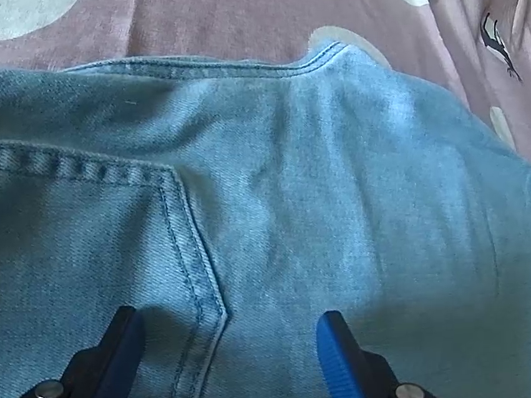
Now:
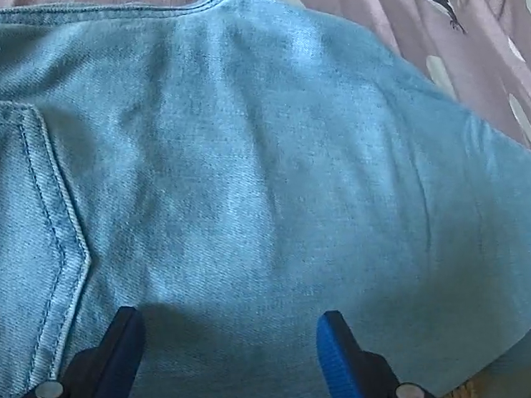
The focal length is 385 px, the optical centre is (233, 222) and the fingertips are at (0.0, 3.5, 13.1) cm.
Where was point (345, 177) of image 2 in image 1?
[433, 235]
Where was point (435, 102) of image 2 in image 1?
[502, 158]
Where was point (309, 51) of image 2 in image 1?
[403, 115]
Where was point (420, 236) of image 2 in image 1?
[490, 288]
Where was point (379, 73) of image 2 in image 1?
[459, 134]
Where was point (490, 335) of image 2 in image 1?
out of view
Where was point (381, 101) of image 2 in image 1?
[460, 162]
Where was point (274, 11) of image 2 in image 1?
[374, 75]
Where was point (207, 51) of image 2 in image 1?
[320, 114]
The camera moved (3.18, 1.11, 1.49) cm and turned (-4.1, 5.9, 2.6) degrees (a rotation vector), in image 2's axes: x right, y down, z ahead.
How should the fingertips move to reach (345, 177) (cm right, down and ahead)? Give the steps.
Same point in image 1: (433, 235)
Lens distortion: too large to triangulate
Depth by eye ≈ 17.5 cm
Right of the camera ≈ 5.3 cm
Down from the camera ≈ -2.1 cm
From the fingertips = (right, down, depth) - fingertips = (5.3, -2.1, 17.5) - (0.0, 3.5, 13.1) = (5.3, -5.6, 4.4) cm
Is that point where the fingertips would close? no
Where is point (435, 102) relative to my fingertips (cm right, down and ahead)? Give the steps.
Same point in image 1: (502, 158)
Lens distortion: too large to triangulate
Depth by eye ≈ 23.4 cm
Right of the camera ≈ 14.2 cm
Down from the camera ≈ -8.4 cm
From the fingertips = (right, down, depth) - fingertips = (14.2, -8.4, 23.4) - (0.0, 3.5, 13.1) = (14.2, -11.9, 10.3) cm
Is that point where the fingertips would close? no
